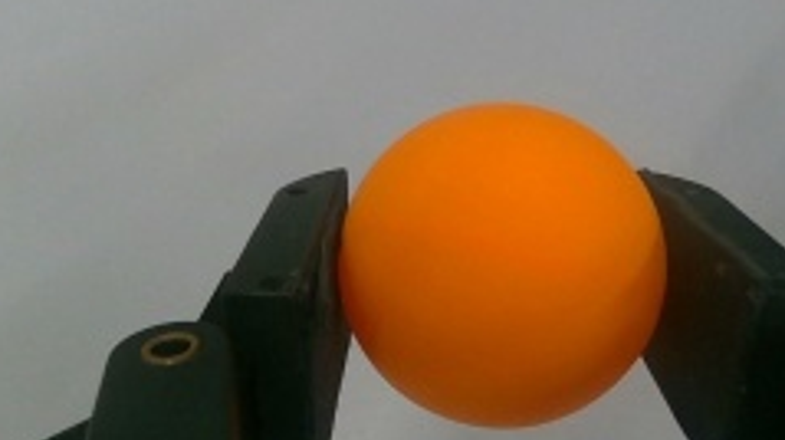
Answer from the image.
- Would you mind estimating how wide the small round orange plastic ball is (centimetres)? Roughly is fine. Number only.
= 4
